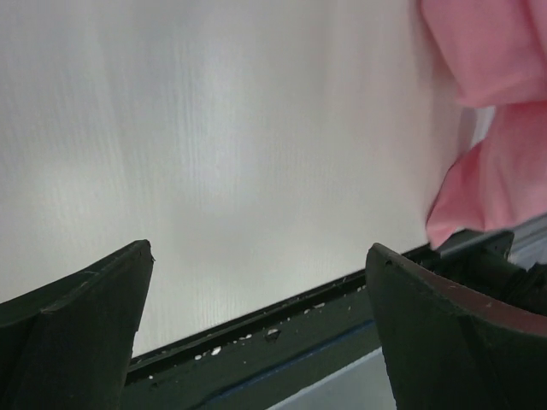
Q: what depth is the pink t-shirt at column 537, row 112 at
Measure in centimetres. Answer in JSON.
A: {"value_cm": 34.7}
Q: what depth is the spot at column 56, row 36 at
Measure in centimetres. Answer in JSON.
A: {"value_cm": 19.7}
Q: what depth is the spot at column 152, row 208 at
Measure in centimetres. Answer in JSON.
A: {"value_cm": 26.4}
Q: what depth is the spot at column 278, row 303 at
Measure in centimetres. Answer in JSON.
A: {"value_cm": 37.6}
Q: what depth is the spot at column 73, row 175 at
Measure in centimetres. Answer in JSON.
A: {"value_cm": 22.7}
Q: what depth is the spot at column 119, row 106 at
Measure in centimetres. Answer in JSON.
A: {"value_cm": 22.7}
